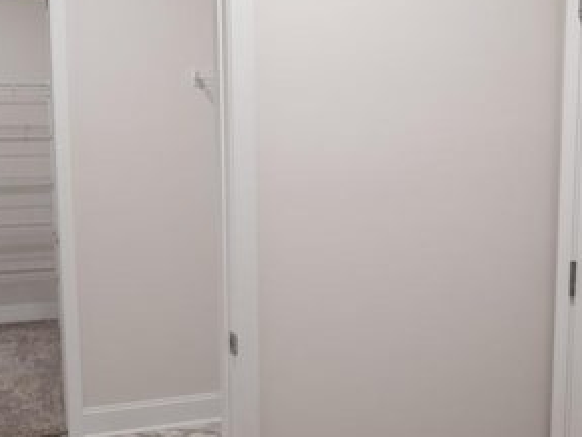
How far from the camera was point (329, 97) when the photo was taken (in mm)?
2549

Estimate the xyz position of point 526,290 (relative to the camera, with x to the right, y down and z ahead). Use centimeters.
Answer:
(73, 22, 280)

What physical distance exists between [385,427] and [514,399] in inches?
17.3

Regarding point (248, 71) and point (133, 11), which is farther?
point (133, 11)

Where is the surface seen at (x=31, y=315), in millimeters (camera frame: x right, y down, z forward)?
(-1951, 737, 7168)

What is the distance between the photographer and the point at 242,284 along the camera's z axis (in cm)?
251

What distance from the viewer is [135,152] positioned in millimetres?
4572

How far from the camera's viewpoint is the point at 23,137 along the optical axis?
6.97 meters

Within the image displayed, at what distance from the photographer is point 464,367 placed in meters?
2.77

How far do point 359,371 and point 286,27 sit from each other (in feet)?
3.22

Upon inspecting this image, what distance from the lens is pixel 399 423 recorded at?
2.72 m

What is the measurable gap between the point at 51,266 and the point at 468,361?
498 cm

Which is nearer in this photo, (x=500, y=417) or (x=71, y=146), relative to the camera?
(x=500, y=417)

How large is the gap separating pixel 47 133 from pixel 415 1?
485 cm

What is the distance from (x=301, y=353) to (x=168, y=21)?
2458 millimetres

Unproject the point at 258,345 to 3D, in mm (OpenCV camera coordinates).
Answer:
(-87, 348, 2536)

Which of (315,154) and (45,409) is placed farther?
(45,409)

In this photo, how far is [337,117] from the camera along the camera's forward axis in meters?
2.56

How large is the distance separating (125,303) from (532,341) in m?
2.36

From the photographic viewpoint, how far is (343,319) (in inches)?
104

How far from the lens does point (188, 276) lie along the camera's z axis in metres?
4.71
